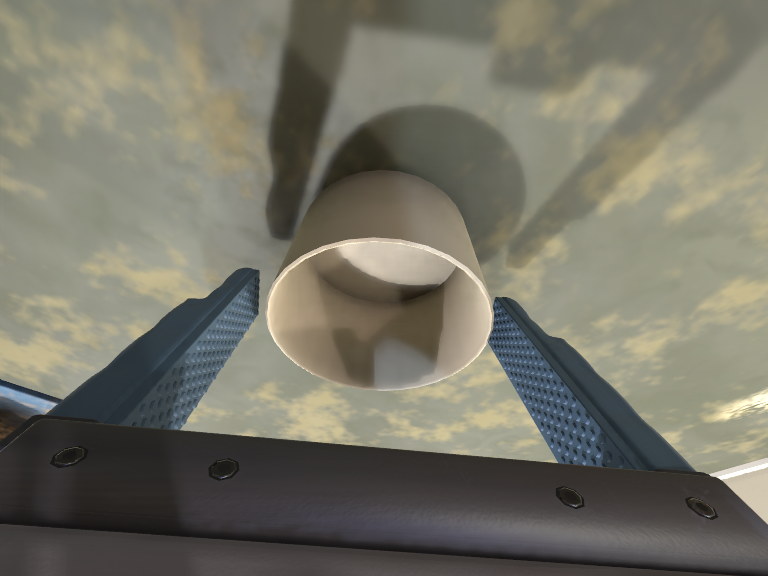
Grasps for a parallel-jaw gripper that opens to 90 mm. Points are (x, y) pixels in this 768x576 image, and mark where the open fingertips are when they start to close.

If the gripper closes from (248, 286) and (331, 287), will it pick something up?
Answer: Yes

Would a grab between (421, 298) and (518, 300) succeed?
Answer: Yes

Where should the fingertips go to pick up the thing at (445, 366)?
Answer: [[233, 245], [339, 275]]

